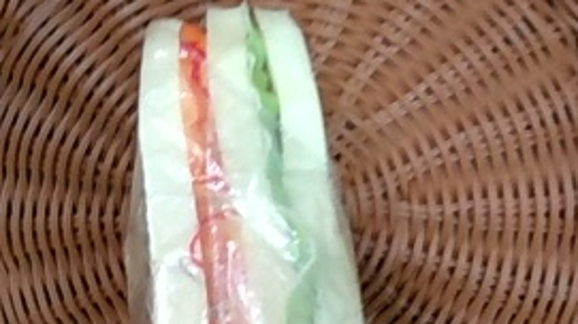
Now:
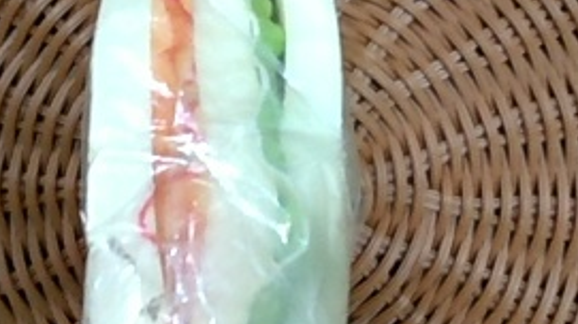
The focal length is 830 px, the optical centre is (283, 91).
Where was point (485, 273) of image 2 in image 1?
[451, 263]
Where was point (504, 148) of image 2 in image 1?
[456, 163]
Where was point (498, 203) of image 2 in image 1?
[455, 207]
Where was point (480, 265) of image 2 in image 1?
[447, 256]
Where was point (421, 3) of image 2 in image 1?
[380, 57]
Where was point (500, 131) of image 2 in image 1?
[451, 150]
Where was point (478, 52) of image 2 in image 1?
[428, 91]
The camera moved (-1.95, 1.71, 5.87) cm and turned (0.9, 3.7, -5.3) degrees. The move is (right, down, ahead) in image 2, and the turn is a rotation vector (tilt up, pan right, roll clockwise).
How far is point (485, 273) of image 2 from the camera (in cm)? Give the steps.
Match in image 1: (451, 263)
Lens distortion: small
Corrected for the turn = (451, 263) rotated by (-0.9, -3.7, 5.3) degrees = (379, 287)
Disparity in x = 379 - 485 = -106 px
Pixels from centre = 379 - 283 = 96 px
Depth = (focal length · move right - pixels from centre · move ahead) / disparity = (830 · (-1.95) - 96 · 5.87) / (-106) = (-1618.5 - 563.52) / (-106) = -2182.02 / (-106) = 20.6 cm
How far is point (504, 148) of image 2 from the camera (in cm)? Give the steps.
Match in image 1: (456, 163)
Lens distortion: small
Corrected for the turn = (456, 163) rotated by (-0.9, -3.7, 5.3) degrees = (393, 188)
Disparity in x = 393 - 504 = -111 px
Pixels from centre = 393 - 283 = 110 px
Depth = (focal length · move right - pixels from centre · move ahead) / disparity = (830 · (-1.95) - 110 · 5.87) / (-111) = (-1618.5 - 645.7) / (-111) = -2264.2 / (-111) = 20.4 cm
